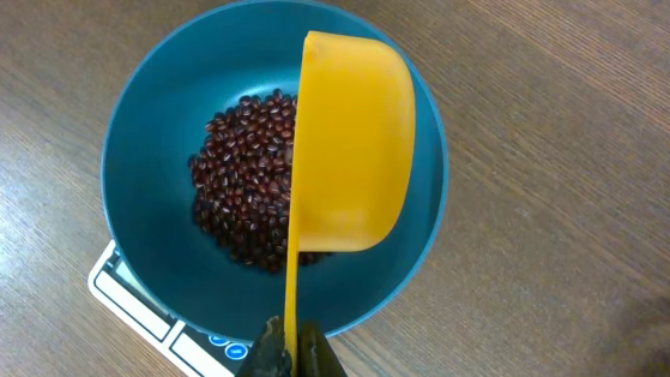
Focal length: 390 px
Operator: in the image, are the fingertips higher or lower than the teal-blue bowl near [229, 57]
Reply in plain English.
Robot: In the image, the fingertips appear lower than the teal-blue bowl near [229, 57].
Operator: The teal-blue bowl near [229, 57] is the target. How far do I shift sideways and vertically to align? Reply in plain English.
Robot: Centering the claw on the teal-blue bowl means moving it 0.040 metres to the left and 0.049 metres up.
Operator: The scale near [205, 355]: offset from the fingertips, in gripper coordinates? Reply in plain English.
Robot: The TCP reaches the scale near [205, 355] after a tool-frame translation of 0.064 metres to the left, 0.143 metres down and 0.126 metres forward.
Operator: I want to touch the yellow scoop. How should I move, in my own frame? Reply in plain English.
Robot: The move that takes the tool tip to the yellow scoop, in its own frame, is 0.015 metres to the right, 0.043 metres up and 0.027 metres forward.
